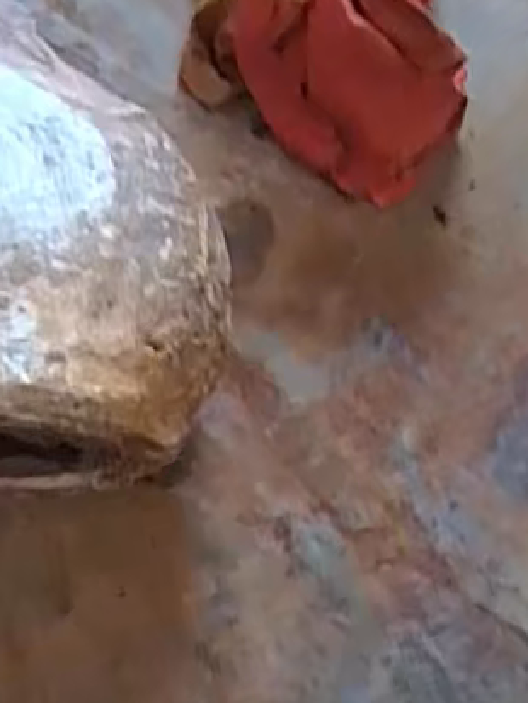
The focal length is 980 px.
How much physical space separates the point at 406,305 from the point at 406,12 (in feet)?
0.554

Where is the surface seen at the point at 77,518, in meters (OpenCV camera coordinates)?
(-0.096, 0.085, 0.506)

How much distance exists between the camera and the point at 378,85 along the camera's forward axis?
567 mm

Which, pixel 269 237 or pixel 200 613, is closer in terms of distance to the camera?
pixel 200 613

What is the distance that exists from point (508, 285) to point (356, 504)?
0.163 meters

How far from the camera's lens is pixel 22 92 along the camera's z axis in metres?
0.482

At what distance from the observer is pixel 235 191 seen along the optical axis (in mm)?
592

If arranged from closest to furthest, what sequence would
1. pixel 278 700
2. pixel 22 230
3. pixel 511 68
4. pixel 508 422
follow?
pixel 22 230, pixel 278 700, pixel 508 422, pixel 511 68

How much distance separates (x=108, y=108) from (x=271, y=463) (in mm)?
206

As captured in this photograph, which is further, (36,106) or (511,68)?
(511,68)

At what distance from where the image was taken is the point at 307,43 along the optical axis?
1.839ft

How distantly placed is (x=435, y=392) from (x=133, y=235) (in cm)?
20.1

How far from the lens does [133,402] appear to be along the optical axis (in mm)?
430

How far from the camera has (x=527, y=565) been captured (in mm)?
517

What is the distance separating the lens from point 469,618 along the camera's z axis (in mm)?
506

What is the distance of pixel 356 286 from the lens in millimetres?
568

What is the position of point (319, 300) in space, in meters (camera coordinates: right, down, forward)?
(0.032, -0.030, 0.565)

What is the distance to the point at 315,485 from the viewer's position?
52.6cm

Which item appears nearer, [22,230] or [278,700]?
[22,230]

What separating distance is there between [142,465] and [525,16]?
1.307ft

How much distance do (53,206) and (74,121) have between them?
56mm

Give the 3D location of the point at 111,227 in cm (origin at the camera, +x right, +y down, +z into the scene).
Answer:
(-7.1, -5.8, 44.9)

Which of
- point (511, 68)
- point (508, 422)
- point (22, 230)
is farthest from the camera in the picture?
point (511, 68)
